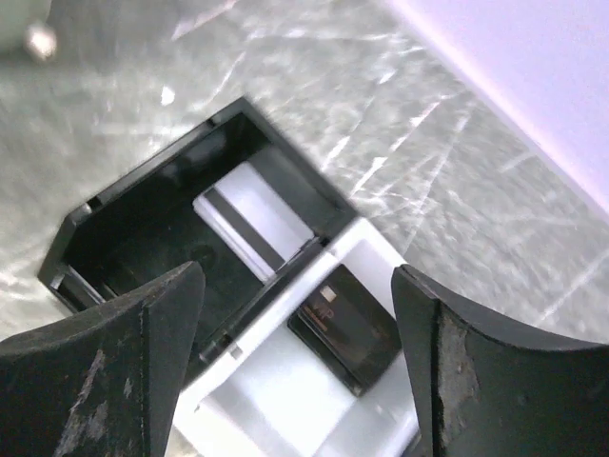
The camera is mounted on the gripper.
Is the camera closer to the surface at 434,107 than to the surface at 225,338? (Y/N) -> N
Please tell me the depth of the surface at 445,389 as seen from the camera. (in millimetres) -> 89 millimetres
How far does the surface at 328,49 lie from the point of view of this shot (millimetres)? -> 404 millimetres
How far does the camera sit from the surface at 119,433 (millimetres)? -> 84 millimetres
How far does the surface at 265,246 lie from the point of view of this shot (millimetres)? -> 309 millimetres
